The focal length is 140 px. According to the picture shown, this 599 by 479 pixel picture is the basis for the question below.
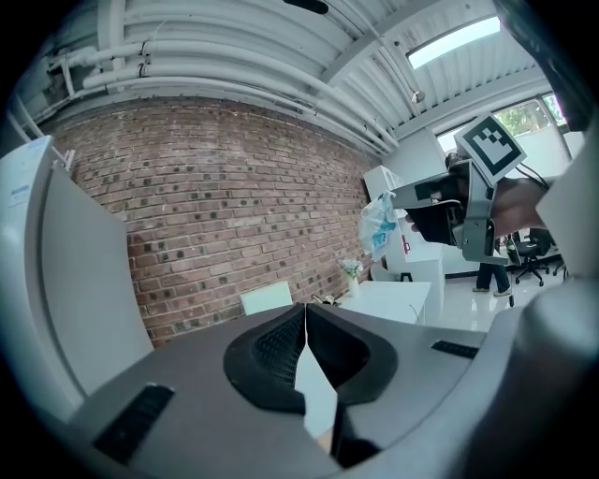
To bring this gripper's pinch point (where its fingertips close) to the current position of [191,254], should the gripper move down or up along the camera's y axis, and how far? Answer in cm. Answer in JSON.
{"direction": "down", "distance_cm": 3.5}

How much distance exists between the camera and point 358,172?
168.1 cm

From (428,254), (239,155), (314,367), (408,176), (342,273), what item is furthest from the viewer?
(408,176)

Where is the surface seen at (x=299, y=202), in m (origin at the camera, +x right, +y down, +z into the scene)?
(-0.007, -0.251, 1.033)

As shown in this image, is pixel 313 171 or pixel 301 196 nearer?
pixel 301 196

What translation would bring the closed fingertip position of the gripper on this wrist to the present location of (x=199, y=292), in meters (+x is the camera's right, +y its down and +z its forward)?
(-0.504, 0.223, 0.471)

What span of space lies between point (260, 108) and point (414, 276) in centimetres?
228.0

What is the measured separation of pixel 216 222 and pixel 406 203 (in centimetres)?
79.2

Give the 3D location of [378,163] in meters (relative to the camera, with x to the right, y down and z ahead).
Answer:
(1.449, -1.366, 2.274)

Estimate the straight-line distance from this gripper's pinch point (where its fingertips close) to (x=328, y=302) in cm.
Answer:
73.3

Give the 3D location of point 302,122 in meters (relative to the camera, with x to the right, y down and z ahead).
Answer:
(0.020, -1.204, 1.250)

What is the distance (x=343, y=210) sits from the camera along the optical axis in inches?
52.18

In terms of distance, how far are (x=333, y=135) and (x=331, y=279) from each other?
1.70 metres

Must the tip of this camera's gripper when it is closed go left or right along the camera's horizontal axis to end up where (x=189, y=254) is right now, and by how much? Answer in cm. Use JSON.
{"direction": "left", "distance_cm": 55.4}

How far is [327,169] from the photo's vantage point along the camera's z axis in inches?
51.14

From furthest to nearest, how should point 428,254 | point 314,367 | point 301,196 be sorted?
point 428,254 > point 301,196 > point 314,367

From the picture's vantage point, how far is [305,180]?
1.11 metres

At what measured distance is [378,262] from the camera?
5.065ft

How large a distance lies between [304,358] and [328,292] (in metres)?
0.59

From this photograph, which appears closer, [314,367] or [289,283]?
[314,367]

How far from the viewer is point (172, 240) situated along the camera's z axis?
21.56 inches

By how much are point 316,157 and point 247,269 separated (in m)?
1.16

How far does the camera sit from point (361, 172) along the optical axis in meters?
1.74

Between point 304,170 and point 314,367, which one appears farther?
point 304,170

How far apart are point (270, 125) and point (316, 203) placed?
2.558 feet

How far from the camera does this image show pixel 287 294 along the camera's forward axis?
0.71 meters

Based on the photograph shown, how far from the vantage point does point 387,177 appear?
4.745 ft
